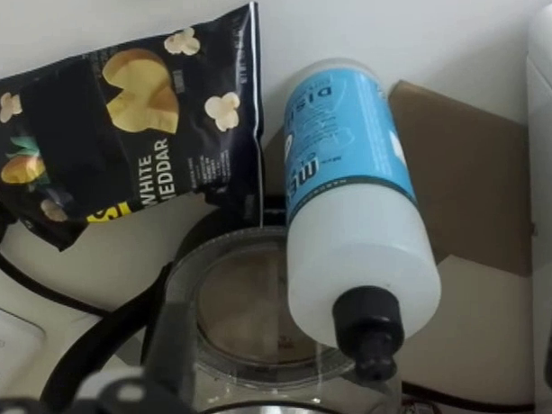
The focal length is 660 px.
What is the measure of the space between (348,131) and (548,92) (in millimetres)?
110

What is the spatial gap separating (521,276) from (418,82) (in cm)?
18.4

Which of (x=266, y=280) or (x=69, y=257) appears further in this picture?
(x=69, y=257)

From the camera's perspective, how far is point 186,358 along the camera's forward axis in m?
0.135

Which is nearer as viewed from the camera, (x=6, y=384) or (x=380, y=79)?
(x=380, y=79)

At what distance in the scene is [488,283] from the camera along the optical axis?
0.506m

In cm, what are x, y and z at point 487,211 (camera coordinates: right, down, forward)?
(14.3, 0.3, 45.7)

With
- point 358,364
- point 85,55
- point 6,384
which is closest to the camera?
point 358,364

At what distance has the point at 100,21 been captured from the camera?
37.9 centimetres

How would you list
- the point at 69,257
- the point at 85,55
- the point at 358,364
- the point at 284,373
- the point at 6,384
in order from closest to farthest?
the point at 358,364 → the point at 284,373 → the point at 85,55 → the point at 69,257 → the point at 6,384

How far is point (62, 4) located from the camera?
1.225 feet

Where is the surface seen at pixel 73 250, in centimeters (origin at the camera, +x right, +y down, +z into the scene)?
(-15.0, 3.2, 48.1)

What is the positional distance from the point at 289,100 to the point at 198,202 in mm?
100

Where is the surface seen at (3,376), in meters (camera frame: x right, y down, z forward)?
(-0.234, 0.145, 0.546)

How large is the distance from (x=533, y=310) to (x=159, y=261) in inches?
11.56

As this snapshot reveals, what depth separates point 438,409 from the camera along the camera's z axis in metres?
0.602

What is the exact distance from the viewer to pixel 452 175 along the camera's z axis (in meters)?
0.441

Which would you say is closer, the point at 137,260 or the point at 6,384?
the point at 137,260

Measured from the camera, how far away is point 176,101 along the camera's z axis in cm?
36.3

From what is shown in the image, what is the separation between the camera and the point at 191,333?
145 mm

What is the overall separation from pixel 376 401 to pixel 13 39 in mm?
293

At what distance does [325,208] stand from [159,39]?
15.2 cm

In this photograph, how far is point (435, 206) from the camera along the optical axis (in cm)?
45.6
